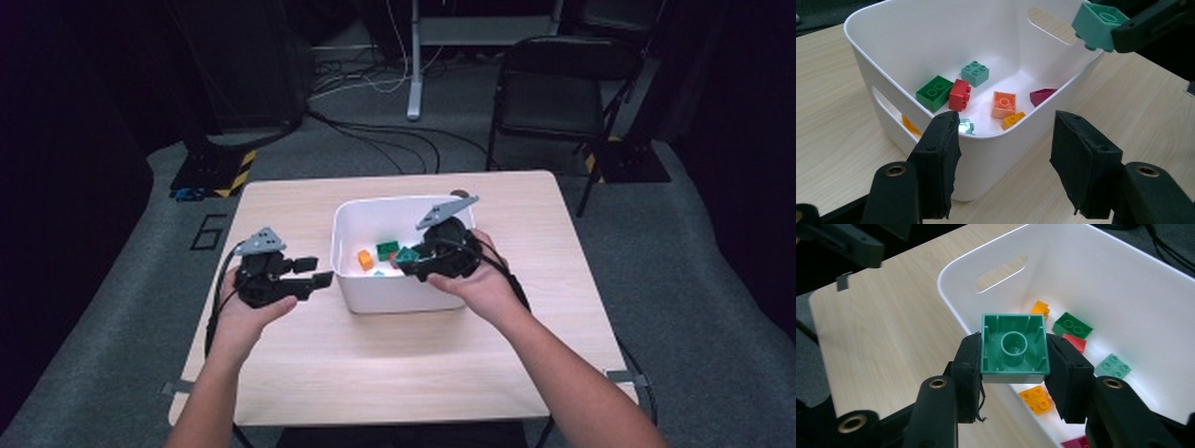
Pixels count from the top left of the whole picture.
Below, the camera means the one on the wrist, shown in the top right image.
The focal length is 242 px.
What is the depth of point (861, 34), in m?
0.23
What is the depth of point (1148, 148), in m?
0.36
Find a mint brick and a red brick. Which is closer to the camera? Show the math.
Mint brick: at (975, 72), depth ≈ 36.7 cm
Red brick: at (959, 94), depth ≈ 32.0 cm
Compare the depths: 32.0 < 36.7
Answer: red brick
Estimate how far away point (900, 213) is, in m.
0.06
